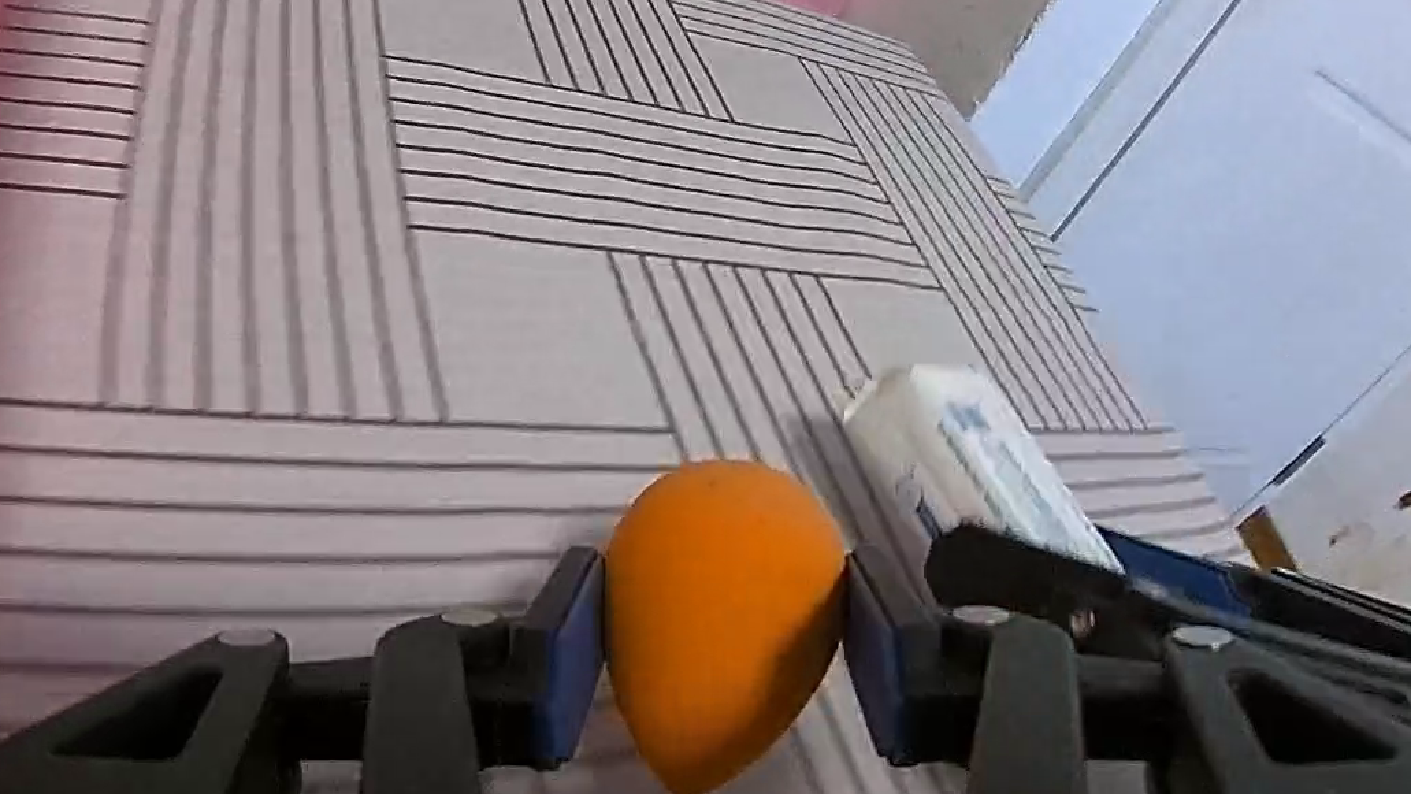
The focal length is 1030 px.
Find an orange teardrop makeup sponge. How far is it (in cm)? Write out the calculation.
Location: (720, 566)
Opposite edges: (718, 786), (728, 461)
Span in pixels = sqrt((728 - 718)^2 + (786 - 461)^2) = 325 px
Physical span: about 4.8 cm
Depth = focal length * physical span / span in pixels = 1030 * 4.8 / 325 = 15.2 cm
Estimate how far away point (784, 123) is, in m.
0.379
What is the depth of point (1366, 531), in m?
1.274
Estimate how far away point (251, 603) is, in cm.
16.4
